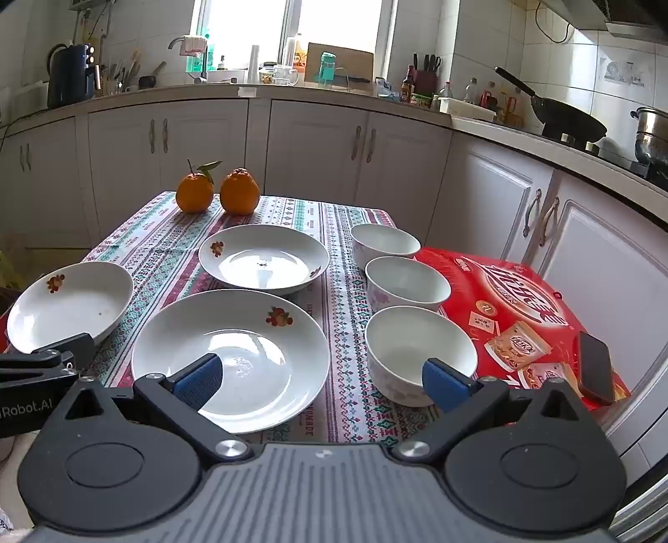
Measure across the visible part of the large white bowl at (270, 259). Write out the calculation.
Real span ≈ 17.8 cm
Opposite edges: (200, 247), (326, 268)
Span in the image = √((326 - 200)² + (268 - 247)²) = 128 px
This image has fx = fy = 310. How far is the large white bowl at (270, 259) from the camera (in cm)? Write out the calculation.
Depth = focal length · real span / span in the image = 310 · 17.8 / 128 = 43.1 cm
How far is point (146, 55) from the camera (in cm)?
112.3
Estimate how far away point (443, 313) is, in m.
0.417
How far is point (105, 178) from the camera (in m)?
1.068
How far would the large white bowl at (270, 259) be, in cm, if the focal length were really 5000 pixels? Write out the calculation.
Depth = focal length · real span / span in the image = 5000 · 17.8 / 128 = 695.3 cm
